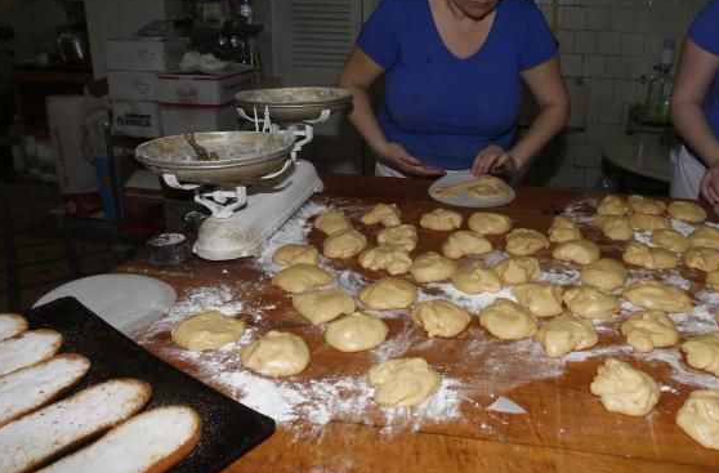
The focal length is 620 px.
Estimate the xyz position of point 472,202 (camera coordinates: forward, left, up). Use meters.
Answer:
(2.19, -0.41, 0.12)

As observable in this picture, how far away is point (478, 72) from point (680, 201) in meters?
0.94

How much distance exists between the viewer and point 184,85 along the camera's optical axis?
448 centimetres

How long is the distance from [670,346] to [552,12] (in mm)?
4417

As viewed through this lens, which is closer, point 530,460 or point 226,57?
point 530,460

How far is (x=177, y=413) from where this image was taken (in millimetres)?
1159

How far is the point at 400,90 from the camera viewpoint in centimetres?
260

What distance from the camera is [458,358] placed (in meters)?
1.34

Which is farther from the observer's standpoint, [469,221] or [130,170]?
[130,170]

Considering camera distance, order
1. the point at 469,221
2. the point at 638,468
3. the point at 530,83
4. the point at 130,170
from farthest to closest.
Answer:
the point at 130,170
the point at 530,83
the point at 469,221
the point at 638,468

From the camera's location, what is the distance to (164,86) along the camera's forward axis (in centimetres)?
453

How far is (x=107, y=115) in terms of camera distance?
474 cm

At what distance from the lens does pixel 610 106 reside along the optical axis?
5214mm

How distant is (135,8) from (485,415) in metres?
5.00

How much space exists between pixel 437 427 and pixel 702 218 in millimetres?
1461

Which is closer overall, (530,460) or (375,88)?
(530,460)

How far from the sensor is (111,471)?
1.04 m

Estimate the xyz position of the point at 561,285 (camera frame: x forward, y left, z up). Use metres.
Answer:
(1.65, -0.56, -0.14)

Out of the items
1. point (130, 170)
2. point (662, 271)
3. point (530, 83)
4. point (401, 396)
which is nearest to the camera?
point (401, 396)

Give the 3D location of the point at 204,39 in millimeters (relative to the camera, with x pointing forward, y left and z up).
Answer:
(5359, 1276, 1659)

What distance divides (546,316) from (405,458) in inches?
24.5

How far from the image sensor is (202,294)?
1636mm

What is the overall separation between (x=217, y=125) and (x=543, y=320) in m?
3.51
